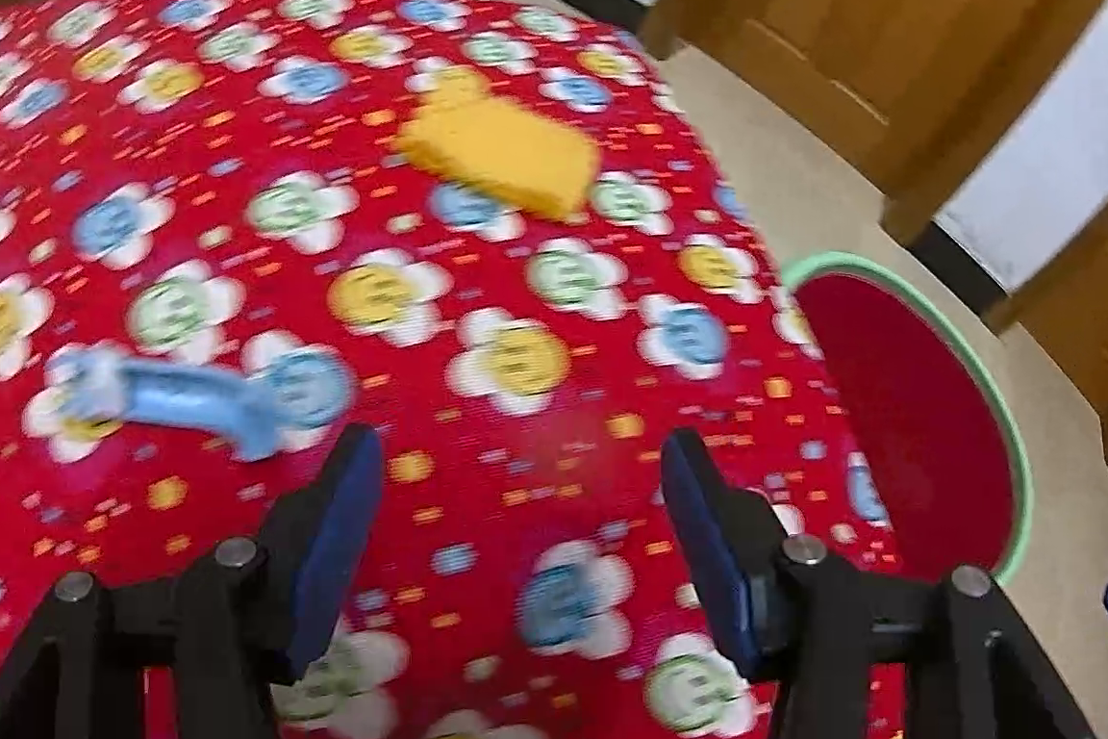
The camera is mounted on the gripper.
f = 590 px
**Give an estimate of the overall length of the yellow sponge-like square. Measure in millimeters. Reply in plain English.**
Looks like 79 millimeters.

**Could you tell me how far apart the red smiley cloth @ (163, 174) and the yellow sponge-like square @ (500, 148) really are in millimeters? Reply in plain English.**
That's roughly 140 millimeters.

